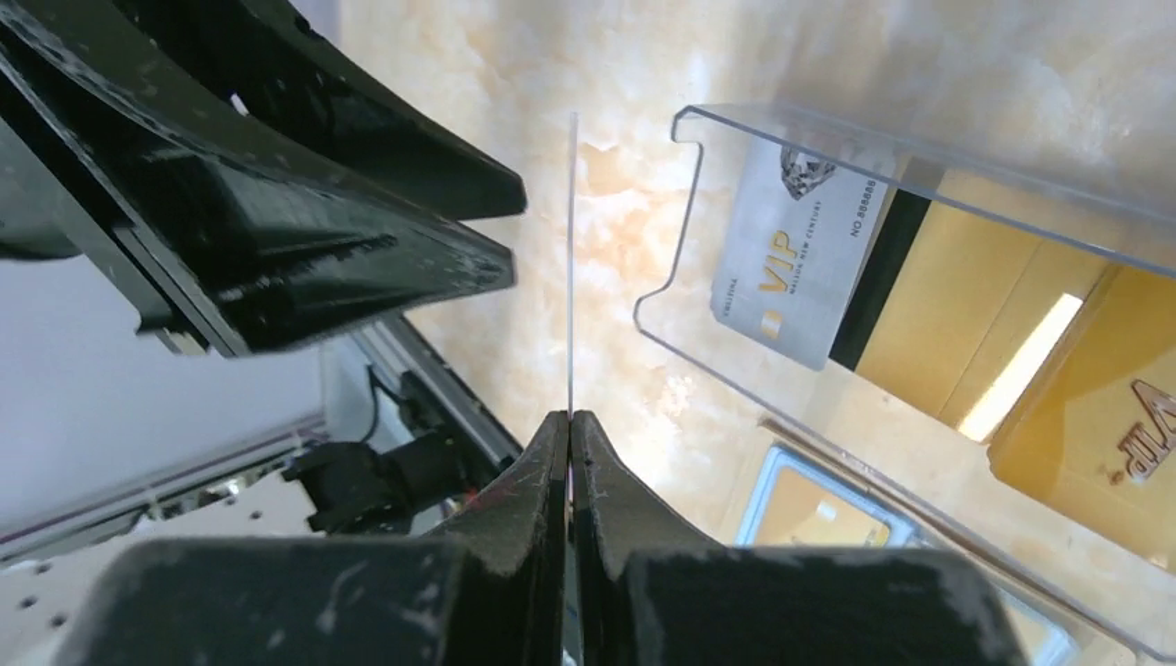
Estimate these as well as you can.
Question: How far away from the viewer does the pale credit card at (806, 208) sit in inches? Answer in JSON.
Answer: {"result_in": 8.9}

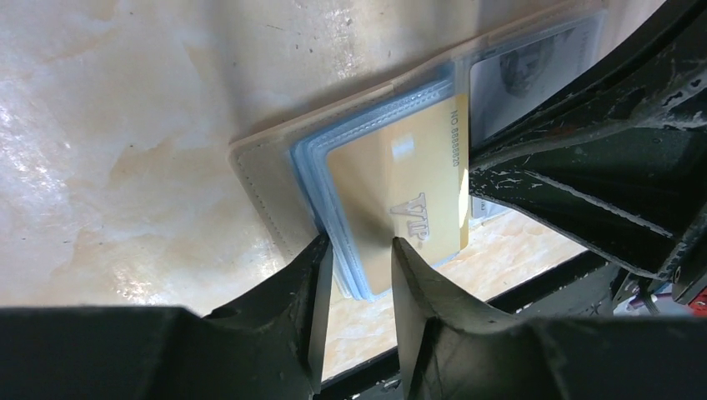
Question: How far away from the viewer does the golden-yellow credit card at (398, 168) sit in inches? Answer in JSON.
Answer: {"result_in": 5.3}

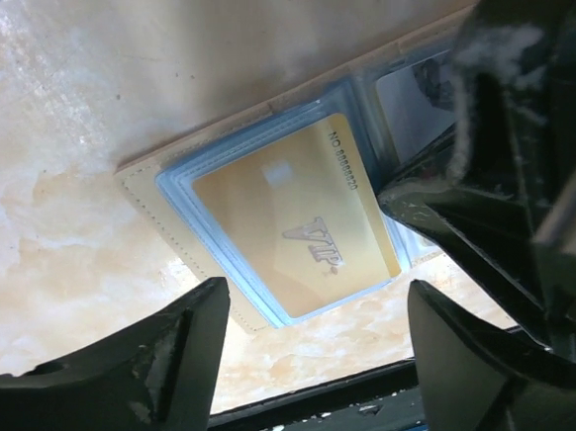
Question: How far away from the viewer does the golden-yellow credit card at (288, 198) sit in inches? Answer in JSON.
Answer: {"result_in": 6.1}

